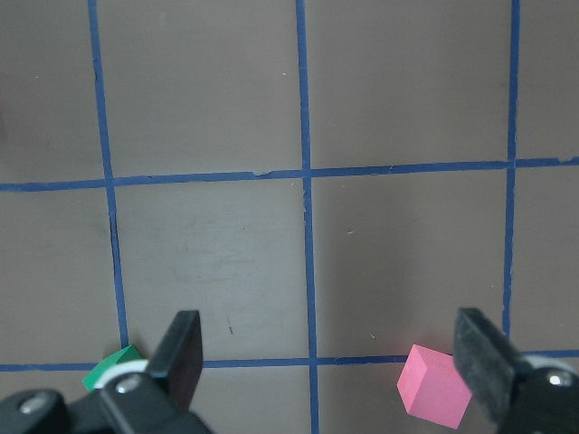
Q: So how far away from us is the spot at pixel (475, 380) in this picture?
A: Approx. 12.7 cm.
Q: What's the distance between the spot at pixel (193, 175) and the spot at pixel (475, 380)?
A: Approx. 42.7 cm.
Q: Using depth, how far is the spot at pixel (214, 59) from the spot at pixel (110, 103)?
A: Approx. 13.3 cm.
Q: If I'm looking through this camera, how far away is the spot at pixel (210, 102)?
A: Approx. 49.1 cm.
